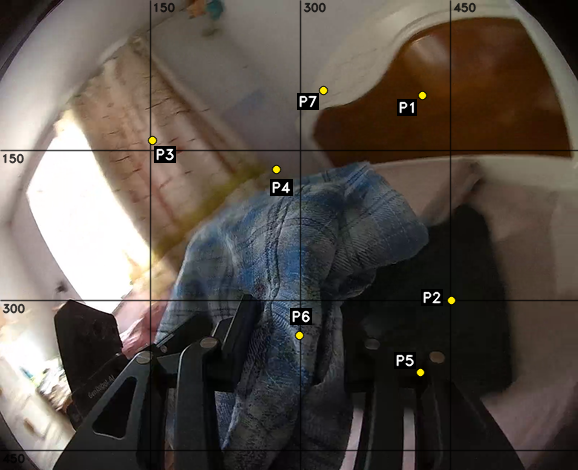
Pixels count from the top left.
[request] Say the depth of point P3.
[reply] 107.0 cm
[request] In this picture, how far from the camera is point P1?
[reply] 42.1 cm
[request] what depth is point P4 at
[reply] 139.3 cm
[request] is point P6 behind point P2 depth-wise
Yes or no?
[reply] No
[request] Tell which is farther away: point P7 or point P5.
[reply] Point P7
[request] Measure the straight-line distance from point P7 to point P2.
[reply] 98.8 cm
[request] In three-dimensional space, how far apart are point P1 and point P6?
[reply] 66.0 cm
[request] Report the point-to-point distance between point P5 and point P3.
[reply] 150.5 cm
